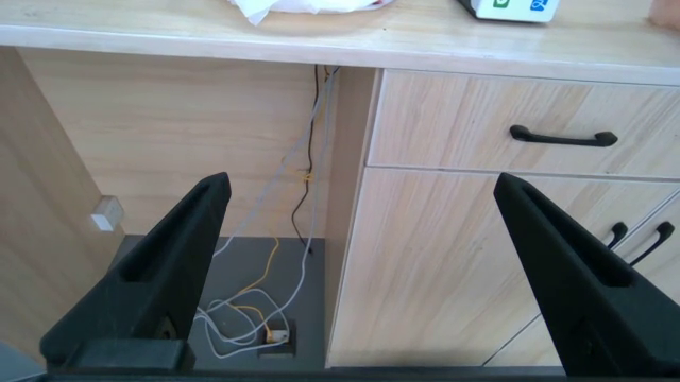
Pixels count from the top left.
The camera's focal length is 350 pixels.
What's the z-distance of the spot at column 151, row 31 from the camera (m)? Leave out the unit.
0.339
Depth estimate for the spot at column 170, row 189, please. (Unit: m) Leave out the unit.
1.153
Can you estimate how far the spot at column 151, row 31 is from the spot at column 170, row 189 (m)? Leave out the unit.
0.901
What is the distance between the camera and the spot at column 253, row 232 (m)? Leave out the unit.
1.318
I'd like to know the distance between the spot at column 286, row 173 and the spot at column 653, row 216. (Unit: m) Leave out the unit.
0.857
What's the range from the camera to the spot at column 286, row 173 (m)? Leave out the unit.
1.109
